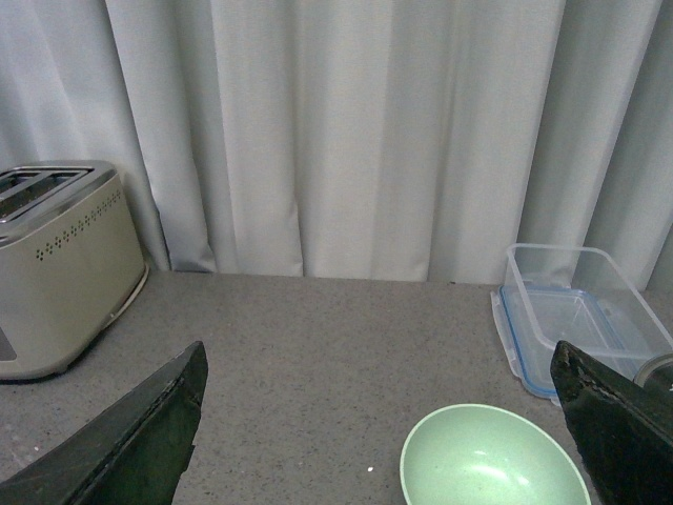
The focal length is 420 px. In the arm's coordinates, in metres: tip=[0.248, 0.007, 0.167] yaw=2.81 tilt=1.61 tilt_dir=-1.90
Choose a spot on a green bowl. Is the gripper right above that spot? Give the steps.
Green bowl: pixel (494, 463)
Going straight down, the gripper lands: below the image
Gap right in the image ≈ 0.121 m
Gap up in the image ≈ 0.161 m
Image right, in the arm's axes = (cos(yaw), sin(yaw)) = (cos(2.81), sin(2.81)) = (-0.946, 0.326)
Image up, in the arm's axes = (-sin(yaw), cos(yaw)) = (-0.326, -0.946)
Move = gap right × image right + gap up × image up = 0.121 × (-0.946, 0.326) + 0.161 × (-0.326, -0.946) = (-0.167, -0.113) m
Goal = tip + move = (0.248, 0.007) + (-0.167, -0.113) = (0.081, -0.106) m
Distance to move = √((-0.167)² + (-0.113)²) = 0.202 m
Lined up (within 0.02 m)? 0.202 ≥ 0.02, so no
